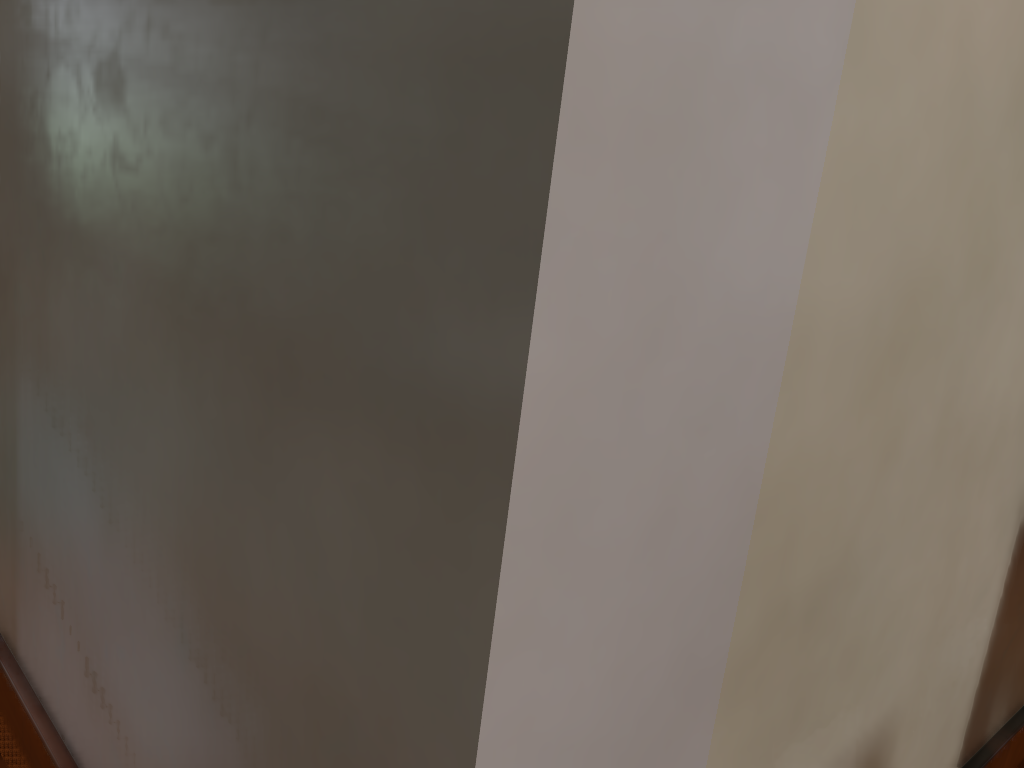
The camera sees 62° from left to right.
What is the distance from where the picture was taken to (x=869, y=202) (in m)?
0.295

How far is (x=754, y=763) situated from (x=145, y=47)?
1.258ft

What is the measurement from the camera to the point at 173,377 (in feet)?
1.152

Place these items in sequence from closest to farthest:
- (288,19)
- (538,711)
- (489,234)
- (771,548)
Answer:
(489,234) → (538,711) → (288,19) → (771,548)

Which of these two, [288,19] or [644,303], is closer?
[644,303]

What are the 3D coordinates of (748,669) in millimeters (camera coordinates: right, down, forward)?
(88, 107, 320)

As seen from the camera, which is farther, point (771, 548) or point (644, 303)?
point (771, 548)

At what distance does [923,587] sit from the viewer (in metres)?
0.437

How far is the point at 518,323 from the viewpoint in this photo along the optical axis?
20.1 centimetres

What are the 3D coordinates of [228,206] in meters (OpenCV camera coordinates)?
(-0.101, -0.064, 0.306)

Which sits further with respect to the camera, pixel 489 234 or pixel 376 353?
pixel 376 353

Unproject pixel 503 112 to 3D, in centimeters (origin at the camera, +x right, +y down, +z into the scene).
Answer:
(-0.2, -6.4, 20.0)

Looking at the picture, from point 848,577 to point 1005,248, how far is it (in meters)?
0.173

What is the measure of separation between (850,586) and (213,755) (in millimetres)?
275

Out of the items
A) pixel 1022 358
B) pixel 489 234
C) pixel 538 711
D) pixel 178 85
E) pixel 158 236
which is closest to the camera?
pixel 489 234

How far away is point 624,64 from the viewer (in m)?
0.197

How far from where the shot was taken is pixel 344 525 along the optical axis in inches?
10.30

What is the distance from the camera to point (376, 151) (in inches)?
9.36

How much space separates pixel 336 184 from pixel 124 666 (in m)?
0.289

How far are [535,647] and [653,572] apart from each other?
0.163 feet

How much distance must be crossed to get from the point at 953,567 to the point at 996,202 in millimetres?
201

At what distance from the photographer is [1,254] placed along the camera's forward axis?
538mm

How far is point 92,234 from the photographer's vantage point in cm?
41.2
